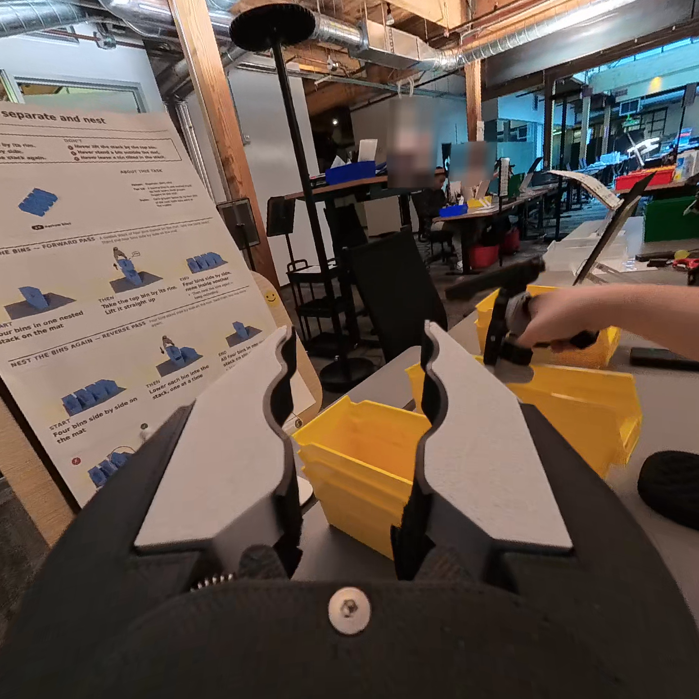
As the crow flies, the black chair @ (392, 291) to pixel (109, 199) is 0.90 m.
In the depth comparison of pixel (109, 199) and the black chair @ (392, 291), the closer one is pixel (109, 199).
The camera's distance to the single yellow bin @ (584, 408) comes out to 0.39 m.
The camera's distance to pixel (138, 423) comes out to 0.39 m.
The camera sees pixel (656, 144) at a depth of 4.63 m.
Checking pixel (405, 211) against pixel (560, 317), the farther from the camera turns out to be pixel (405, 211).
